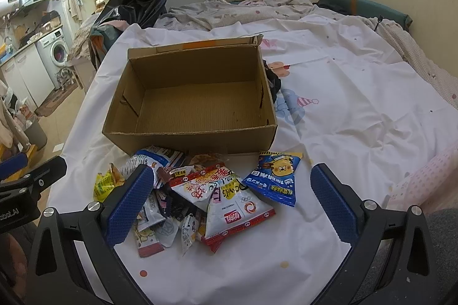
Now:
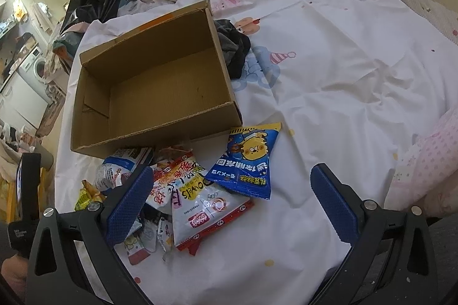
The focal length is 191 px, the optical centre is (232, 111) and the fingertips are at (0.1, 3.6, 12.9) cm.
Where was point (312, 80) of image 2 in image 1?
[330, 125]
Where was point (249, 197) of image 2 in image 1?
[275, 205]
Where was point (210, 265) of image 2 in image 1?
[226, 264]
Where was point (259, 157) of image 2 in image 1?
[286, 174]
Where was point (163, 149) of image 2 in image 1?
[199, 155]
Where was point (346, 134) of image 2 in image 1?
[354, 168]
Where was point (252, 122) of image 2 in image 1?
[278, 150]
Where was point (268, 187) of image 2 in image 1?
[294, 197]
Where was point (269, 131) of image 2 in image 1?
[294, 157]
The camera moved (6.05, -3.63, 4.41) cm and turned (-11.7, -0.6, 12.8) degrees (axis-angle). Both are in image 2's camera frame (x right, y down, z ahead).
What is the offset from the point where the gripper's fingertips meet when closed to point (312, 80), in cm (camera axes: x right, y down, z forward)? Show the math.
In image 1: (330, 125)
Lens distortion: too large to triangulate
Estimated depth ≈ 29.8 cm
Right of the camera ≈ 13.5 cm
Down from the camera ≈ -5.2 cm
Offset = (right, down, depth) - fingertips = (13.5, -5.2, 29.8) - (0.1, 3.6, 12.9) = (13.4, -8.8, 16.9) cm
Between the fingers? no
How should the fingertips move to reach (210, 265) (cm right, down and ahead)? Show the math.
In image 1: (226, 264)
Lens distortion: too large to triangulate
Estimated depth ≈ 17.0 cm
Right of the camera ≈ -2.6 cm
Down from the camera ≈ 18.3 cm
Offset = (right, down, depth) - fingertips = (-2.6, 18.3, 17.0) - (0.1, 3.6, 12.9) = (-2.7, 14.7, 4.1) cm
Between the fingers? no
